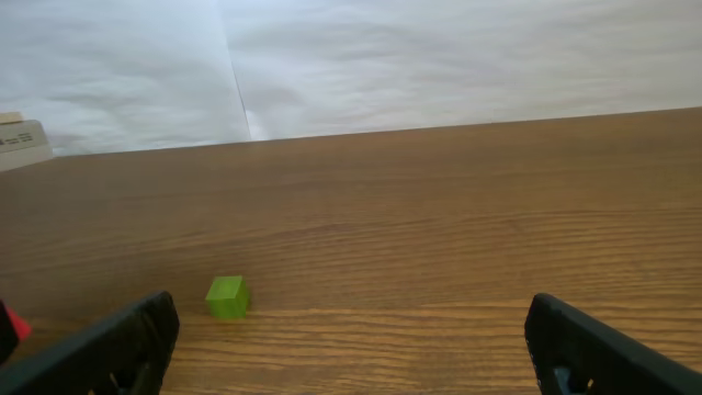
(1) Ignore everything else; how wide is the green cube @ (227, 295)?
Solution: approx. 3.5 cm
